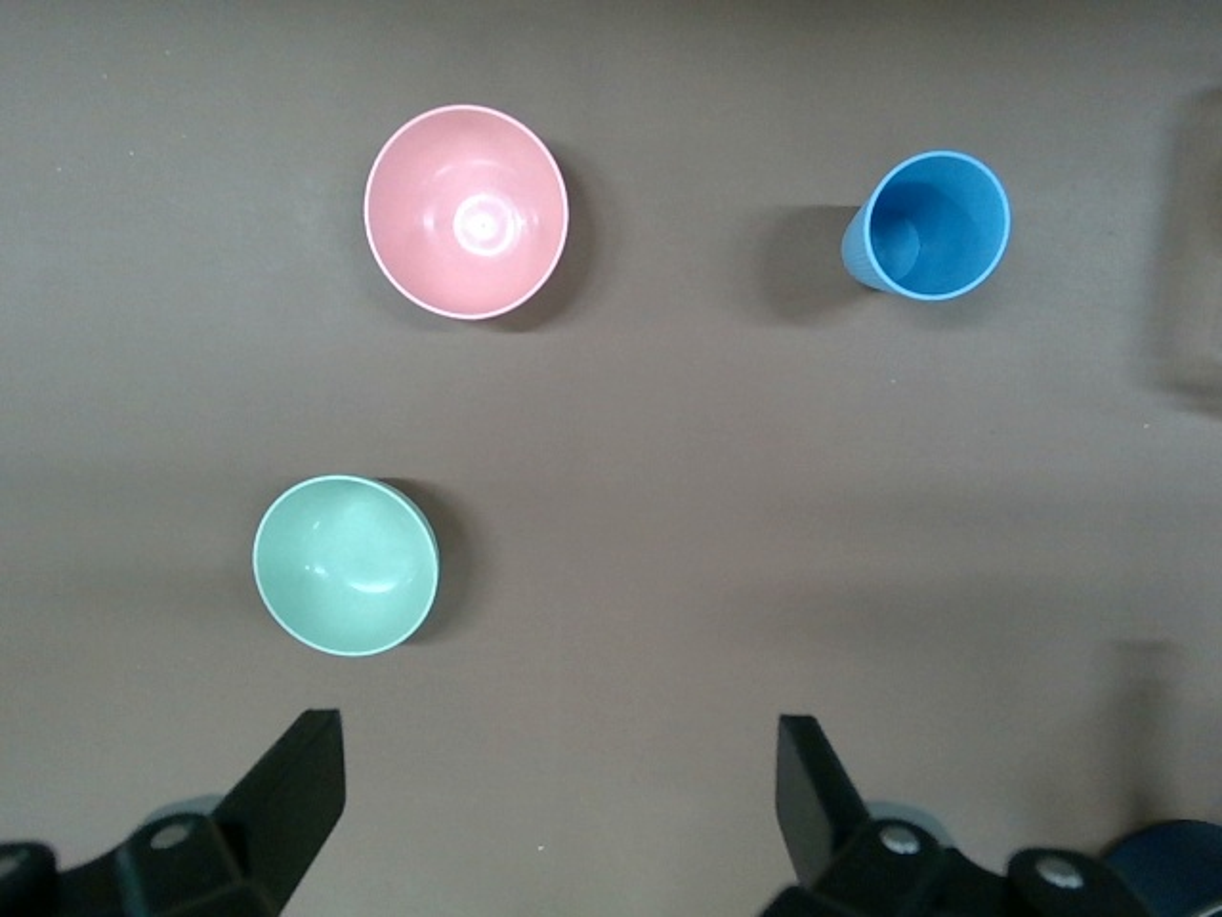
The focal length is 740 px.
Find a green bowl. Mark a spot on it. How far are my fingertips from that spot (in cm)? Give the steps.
Where the fingertips would meet: pixel (567, 730), depth ≈ 16.4 cm
Green bowl: pixel (348, 564), depth ≈ 57.9 cm
Forward = object depth - fingertip depth = 57.9 - 16.4 = 41.5 cm
Right of the fingertips ≈ -19.9 cm
Down from the fingertips ≈ 2.1 cm
Total distance = √(forward² + right² + down²) = √(41.5² + (-19.9)² + 2.1²) = 46.1 cm
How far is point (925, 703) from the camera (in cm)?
58.0
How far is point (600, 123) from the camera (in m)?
0.520
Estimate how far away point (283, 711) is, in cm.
61.0
